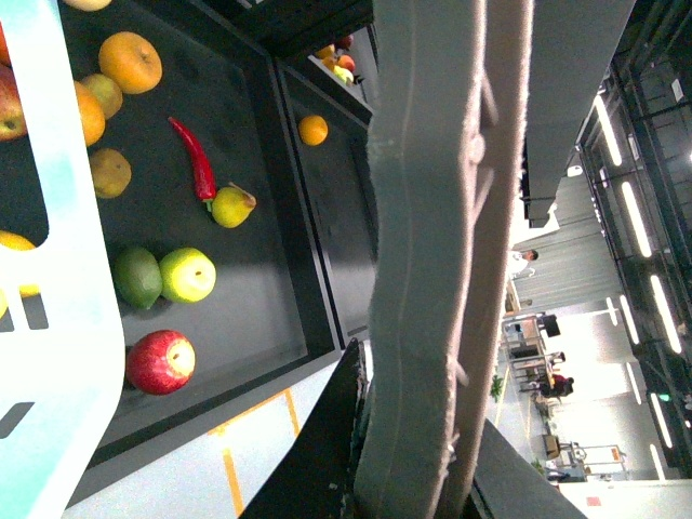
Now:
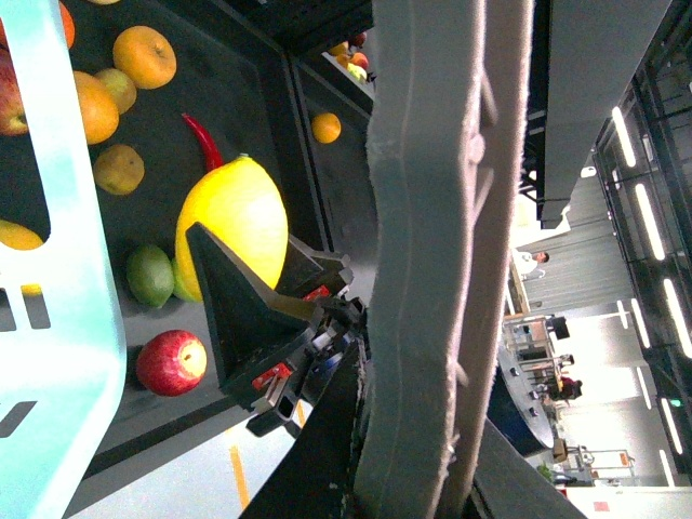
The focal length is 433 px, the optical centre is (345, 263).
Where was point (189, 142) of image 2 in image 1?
[176, 145]
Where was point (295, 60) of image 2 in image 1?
[281, 63]
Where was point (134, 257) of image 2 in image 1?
[122, 259]
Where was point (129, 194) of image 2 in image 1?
[115, 197]
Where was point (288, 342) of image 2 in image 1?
moved
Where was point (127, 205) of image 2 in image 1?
[113, 208]
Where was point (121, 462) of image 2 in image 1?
[111, 459]
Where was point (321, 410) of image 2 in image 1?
on the gripper
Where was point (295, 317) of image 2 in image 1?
moved
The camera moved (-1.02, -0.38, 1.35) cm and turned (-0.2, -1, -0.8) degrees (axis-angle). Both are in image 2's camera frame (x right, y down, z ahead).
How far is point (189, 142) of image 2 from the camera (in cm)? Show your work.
Match in image 1: (176, 145)
Lens distortion: small
Without the rotation = (176, 145) rotated by (0.2, 1, 0.8) degrees = (186, 142)
Disparity in x = 186 - 189 = -3 px, too small to triangulate
Depth ≈ 71.2 cm
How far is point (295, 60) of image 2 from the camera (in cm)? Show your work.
Match in image 1: (281, 63)
Lens distortion: small
Without the rotation = (281, 63) rotated by (0.2, 1, 0.8) degrees = (291, 61)
Disparity in x = 291 - 295 = -4 px, too small to triangulate
Depth ≈ 106.7 cm
